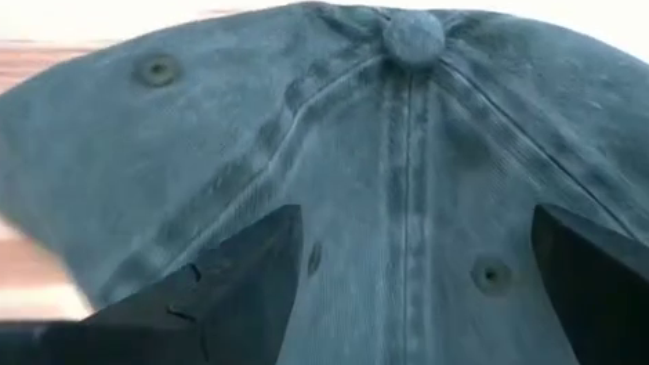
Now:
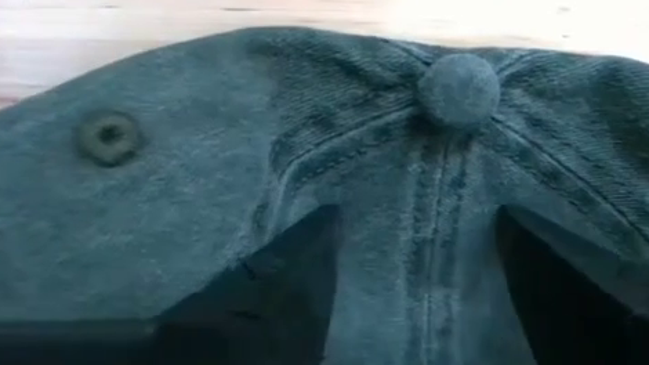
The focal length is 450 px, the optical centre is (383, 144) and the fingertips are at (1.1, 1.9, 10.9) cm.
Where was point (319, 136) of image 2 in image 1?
[319, 82]
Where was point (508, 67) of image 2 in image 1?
[451, 21]
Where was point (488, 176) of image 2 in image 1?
[443, 112]
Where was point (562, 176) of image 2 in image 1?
[490, 113]
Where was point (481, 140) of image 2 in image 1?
[435, 80]
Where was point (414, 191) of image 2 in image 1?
[389, 126]
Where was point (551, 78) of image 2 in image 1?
[484, 27]
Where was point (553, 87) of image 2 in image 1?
[486, 35]
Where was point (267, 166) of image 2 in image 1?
[280, 101]
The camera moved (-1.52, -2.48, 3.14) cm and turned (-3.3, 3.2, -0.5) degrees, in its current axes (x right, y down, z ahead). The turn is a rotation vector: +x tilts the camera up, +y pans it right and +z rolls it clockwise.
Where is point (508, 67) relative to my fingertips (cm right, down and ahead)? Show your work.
Match in image 1: (451, 21)
Lens distortion: small
Without the rotation = (451, 21) rotated by (3.3, -3.2, 0.5) degrees = (428, -6)
Disparity in x = 428 − 508 = -80 px
Pixels from centre = 428 − 383 = 45 px
Depth = (focal length × move right − pixels from centre × move ahead) / disparity = (450 × (-1.52) − 45 × 3.14) / (-80) = (-684 − 141.3) / (-80) = -825.3 / (-80) = 10.3 cm
Right of the camera = (x − centre x) × depth / focal length = (508 − 383) × 10.3 / 450 = 2.9 cm
Down from the camera = (y − centre y) × depth / focal length = (67 − 144) × 10.3 / 450 = -1.8 cm
Offset = (right, down, depth) − fingertips = (2.9, -1.8, 10.3) − (1.1, 1.9, 10.9) = (1.8, -3.7, -0.6) cm
Between the fingers? no
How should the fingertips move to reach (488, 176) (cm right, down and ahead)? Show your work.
Match in image 1: (443, 112)
Lens distortion: small
Without the rotation = (443, 112) rotated by (3.3, -3.2, 0.5) degrees = (418, 86)
Disparity in y = 86 − 176 = -90 px
Pixels from centre = 86 − 144 = -58 px
Depth = (focal length × move down − pixels from centre × move ahead) / disparity = (450 × (-2.48) − (-58) × 3.14) / (-90) = (-1116 − (-182.12)) / (-90) = -933.88 / (-90) = 10.4 cm
Right of the camera = (x − centre x) × depth / focal length = (488 − 383) × 10.4 / 450 = 2.4 cm
Down from the camera = (y − centre y) × depth / focal length = (176 − 144) × 10.4 / 450 = 0.7 cm
Offset = (right, down, depth) − fingertips = (2.4, 0.7, 10.4) − (1.1, 1.9, 10.9) = (1.3, -1.2, -0.5) cm
Between the fingers? maybe
